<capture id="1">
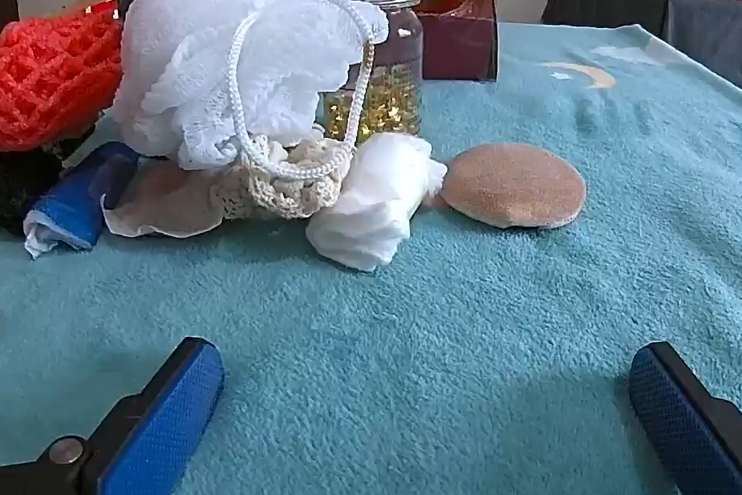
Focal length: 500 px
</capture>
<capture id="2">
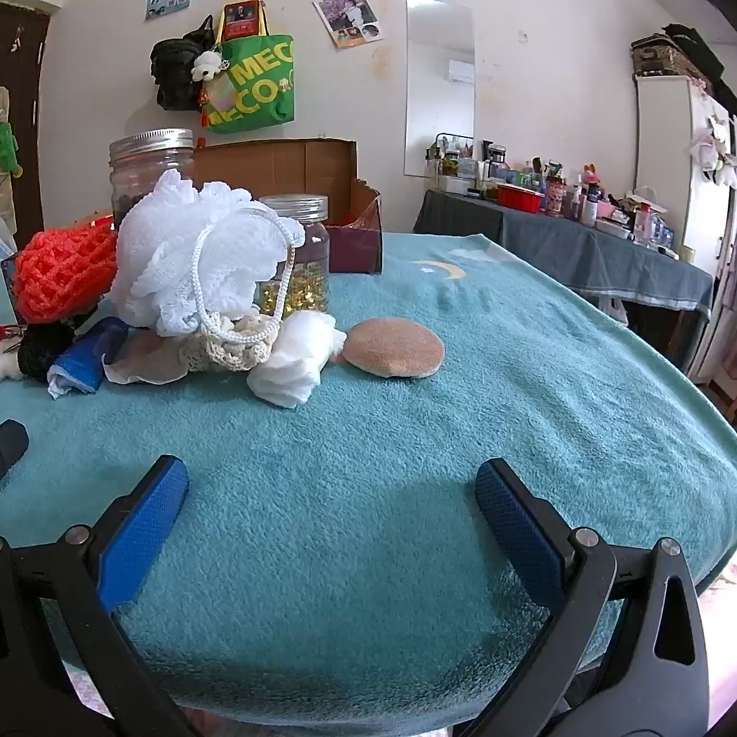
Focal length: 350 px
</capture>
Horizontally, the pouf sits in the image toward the left.
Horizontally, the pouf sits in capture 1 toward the left.
